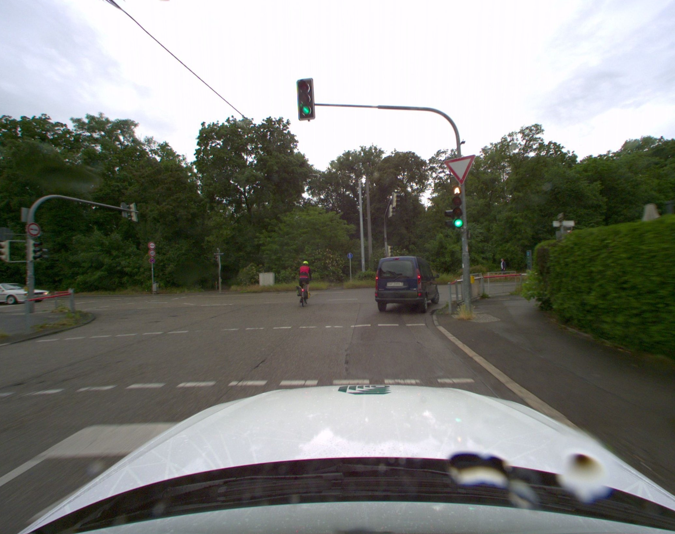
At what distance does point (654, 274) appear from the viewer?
12.5ft

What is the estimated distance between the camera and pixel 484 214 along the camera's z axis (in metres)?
39.9

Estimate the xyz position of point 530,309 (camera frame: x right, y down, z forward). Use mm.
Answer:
(5267, 1155, 8204)

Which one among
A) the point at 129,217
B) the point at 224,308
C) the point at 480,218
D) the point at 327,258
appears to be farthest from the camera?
the point at 480,218

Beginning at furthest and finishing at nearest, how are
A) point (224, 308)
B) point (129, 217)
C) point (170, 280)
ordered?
point (170, 280), point (129, 217), point (224, 308)

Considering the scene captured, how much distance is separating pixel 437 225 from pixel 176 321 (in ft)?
97.4

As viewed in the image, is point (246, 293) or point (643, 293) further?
point (246, 293)

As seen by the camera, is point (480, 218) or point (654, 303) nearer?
point (654, 303)

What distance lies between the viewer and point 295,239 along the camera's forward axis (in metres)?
31.7

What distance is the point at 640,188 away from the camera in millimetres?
30109

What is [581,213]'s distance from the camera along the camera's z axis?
29315 millimetres

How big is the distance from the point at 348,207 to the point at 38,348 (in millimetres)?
61952

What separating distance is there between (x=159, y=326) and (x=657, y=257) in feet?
37.1

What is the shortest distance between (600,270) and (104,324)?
13.8 m

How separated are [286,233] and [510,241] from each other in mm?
22424

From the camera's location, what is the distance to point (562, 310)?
250 inches

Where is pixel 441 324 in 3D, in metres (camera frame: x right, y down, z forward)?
(2.59, 1.39, 7.57)

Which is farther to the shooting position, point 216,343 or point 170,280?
point 170,280

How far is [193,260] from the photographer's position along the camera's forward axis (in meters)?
33.2

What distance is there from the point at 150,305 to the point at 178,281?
55.5ft

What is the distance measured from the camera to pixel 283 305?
1321 cm

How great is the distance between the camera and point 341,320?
888 cm

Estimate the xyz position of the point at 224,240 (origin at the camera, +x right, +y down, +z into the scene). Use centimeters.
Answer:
(-1103, -262, 3216)
